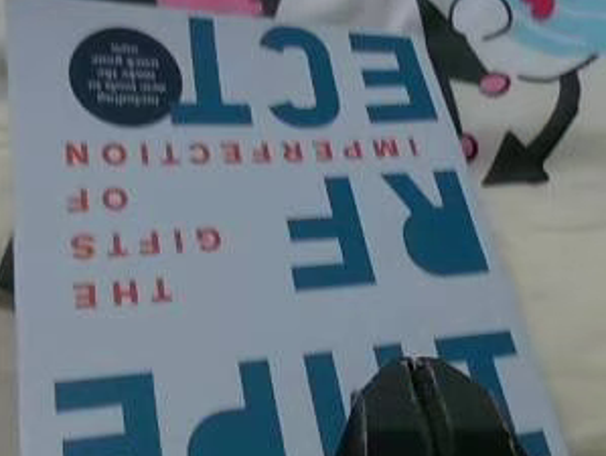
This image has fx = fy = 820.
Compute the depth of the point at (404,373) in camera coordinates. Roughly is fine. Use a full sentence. The point at (404,373) sits 10 cm from the camera.
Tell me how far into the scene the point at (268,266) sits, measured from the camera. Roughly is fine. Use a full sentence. The camera depth at the point at (268,266) is 24 cm.
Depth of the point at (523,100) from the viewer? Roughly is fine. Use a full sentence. The point at (523,100) has a depth from the camera of 29 cm.
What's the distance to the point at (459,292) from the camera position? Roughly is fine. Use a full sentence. From the lens, the point at (459,292) is about 25 cm away.
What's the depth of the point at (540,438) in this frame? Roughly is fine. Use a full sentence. The point at (540,438) sits 23 cm from the camera.
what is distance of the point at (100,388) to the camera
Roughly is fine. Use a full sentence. The camera is separated from the point at (100,388) by 22 cm.
